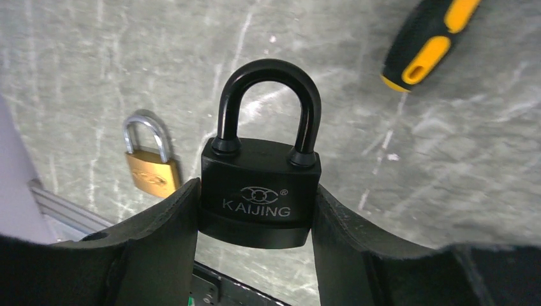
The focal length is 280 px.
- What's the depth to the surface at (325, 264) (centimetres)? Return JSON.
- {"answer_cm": 10.1}
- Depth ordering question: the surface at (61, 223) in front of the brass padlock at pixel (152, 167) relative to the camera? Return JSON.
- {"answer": false}
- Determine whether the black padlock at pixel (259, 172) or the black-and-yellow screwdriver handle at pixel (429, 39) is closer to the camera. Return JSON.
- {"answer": "black padlock"}
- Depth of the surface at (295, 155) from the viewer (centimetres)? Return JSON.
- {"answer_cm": 12.5}
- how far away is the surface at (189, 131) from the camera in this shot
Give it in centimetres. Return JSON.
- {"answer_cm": 28.2}
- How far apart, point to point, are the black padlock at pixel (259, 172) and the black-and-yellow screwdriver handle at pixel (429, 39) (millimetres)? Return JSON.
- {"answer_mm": 114}
